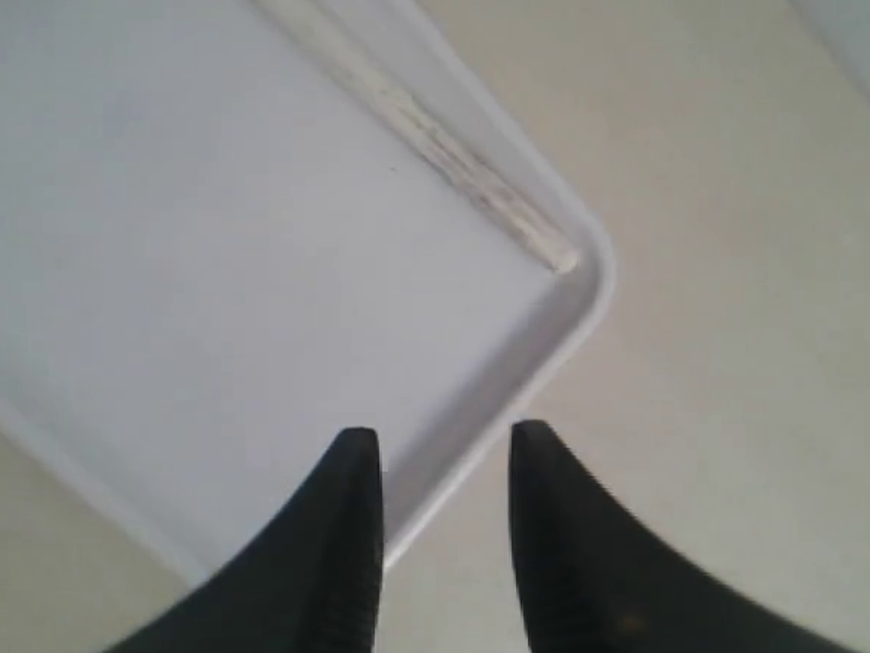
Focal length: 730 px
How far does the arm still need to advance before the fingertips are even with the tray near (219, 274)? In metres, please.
0.148 m.
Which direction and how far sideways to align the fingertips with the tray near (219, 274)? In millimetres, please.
Left 77 mm.
